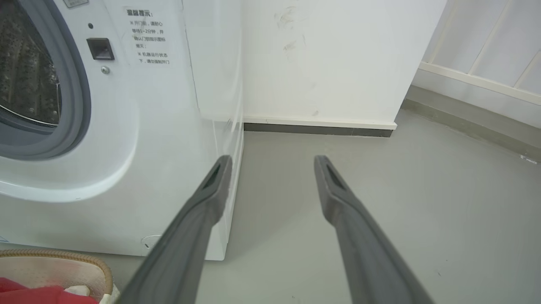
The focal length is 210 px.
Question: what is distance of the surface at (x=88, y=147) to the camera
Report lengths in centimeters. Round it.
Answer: 30 centimeters

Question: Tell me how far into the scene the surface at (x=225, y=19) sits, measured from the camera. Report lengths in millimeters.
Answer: 385 millimeters

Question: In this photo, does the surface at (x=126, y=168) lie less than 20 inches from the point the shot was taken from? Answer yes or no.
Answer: yes

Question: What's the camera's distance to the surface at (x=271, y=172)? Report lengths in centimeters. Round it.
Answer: 78 centimeters

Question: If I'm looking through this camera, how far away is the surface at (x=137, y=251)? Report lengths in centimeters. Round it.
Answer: 46 centimeters

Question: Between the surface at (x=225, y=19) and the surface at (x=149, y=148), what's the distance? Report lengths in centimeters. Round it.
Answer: 28 centimeters

